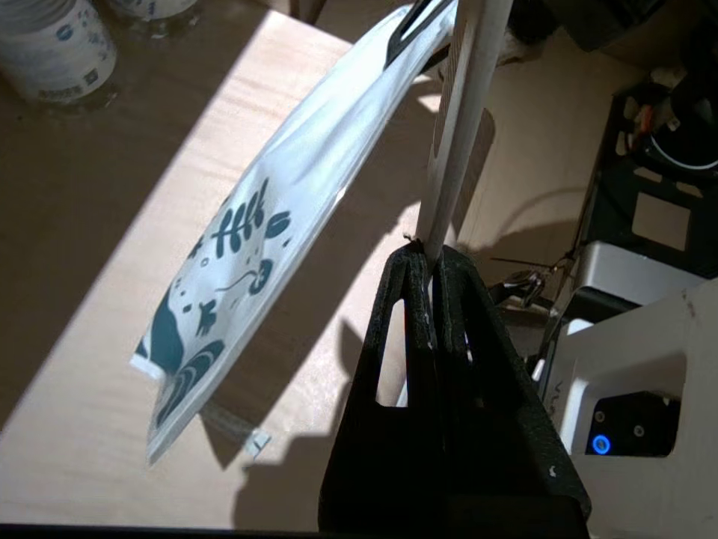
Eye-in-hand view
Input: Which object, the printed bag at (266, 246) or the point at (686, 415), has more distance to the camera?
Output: the point at (686, 415)
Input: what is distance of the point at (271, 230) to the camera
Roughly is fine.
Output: 17 cm
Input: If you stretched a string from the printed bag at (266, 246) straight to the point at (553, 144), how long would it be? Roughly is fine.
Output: 126 cm
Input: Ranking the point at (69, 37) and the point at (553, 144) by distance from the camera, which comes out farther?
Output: the point at (553, 144)
